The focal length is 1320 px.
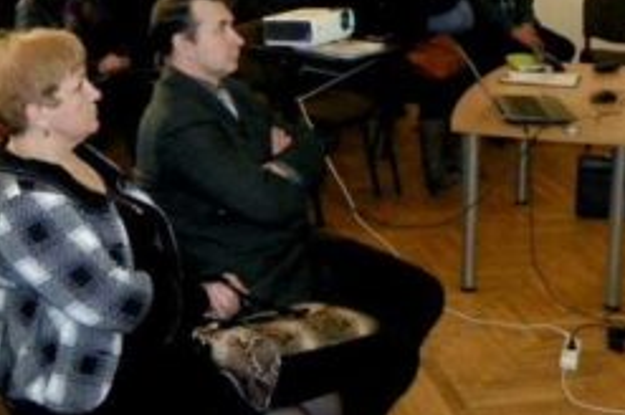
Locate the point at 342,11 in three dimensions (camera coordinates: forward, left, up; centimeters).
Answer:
(548, -13, 82)

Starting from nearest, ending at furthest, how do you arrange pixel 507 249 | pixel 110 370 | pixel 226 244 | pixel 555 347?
pixel 110 370, pixel 226 244, pixel 555 347, pixel 507 249

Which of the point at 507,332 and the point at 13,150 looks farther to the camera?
the point at 507,332

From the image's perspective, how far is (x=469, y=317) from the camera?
14.8ft

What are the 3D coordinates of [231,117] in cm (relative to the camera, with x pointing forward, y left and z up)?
(316, 20, 22)

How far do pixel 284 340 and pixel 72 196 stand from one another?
568 millimetres

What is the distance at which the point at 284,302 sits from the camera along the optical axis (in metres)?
3.07

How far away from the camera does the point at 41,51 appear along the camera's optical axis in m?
2.58

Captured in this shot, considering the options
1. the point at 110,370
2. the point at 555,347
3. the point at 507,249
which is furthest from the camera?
the point at 507,249

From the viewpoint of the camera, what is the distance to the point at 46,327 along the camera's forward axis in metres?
2.51

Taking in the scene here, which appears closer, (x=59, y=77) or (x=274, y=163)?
(x=59, y=77)

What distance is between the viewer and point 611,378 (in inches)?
160

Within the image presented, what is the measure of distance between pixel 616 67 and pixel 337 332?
9.03ft

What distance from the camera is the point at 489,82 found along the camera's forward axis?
4939mm

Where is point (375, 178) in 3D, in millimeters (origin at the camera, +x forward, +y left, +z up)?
(5976, -283, 133)

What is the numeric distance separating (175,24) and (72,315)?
875mm

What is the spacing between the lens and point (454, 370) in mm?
4099

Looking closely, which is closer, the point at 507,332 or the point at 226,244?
the point at 226,244

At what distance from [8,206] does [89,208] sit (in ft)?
0.50

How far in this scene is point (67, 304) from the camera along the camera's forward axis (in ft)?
8.05

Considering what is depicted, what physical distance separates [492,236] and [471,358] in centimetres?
123

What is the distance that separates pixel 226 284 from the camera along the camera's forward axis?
110 inches

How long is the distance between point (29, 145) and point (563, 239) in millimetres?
3141
